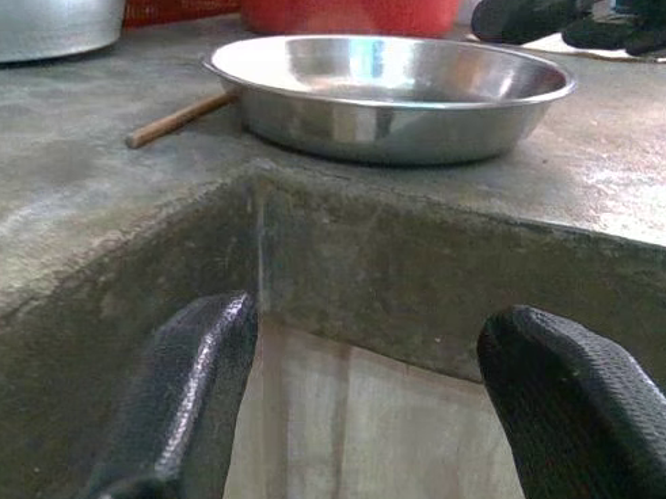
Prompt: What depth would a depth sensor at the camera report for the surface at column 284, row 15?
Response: around 19.6 inches

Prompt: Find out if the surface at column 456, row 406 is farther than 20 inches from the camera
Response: no

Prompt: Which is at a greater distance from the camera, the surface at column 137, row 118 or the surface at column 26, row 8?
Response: the surface at column 26, row 8

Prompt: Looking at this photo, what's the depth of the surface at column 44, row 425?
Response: around 5.8 inches

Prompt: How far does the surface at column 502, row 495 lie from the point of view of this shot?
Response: around 11.2 inches

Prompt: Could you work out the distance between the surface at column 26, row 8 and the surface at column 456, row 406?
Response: around 13.8 inches

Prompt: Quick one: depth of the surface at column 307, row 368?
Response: around 11.0 inches

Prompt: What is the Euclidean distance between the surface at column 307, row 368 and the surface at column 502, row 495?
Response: around 4.8 inches

